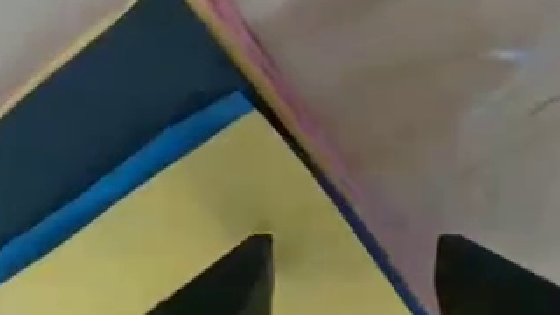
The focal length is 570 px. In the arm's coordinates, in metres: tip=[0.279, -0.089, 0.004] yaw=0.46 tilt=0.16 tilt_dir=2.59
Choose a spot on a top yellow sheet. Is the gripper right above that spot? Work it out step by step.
Top yellow sheet: at (300, 189)
Going straight down, the gripper lands at: (339, 246)
Error right in the picture: about -0.009 m
Error up in the picture: about 0.012 m
Picture right, in the arm's axes = (cos(yaw), sin(yaw)) = (cos(0.46), sin(0.46)) = (0.896, 0.444)
Picture up, in the arm's axes = (-sin(yaw), cos(yaw)) = (-0.444, 0.896)
Move = error right * picture right + error up * picture up = -0.009 * (0.896, 0.444) + 0.012 * (-0.444, 0.896) = (-0.013, 0.007) m
Goal = tip + move = (0.279, -0.089) + (-0.013, 0.007) = (0.266, -0.082) m
Distance to move = sqrt((-0.013)^2 + 0.007^2) = 0.015 m
Lined up (within 0.02 m)? 0.015 < 0.02, so yes
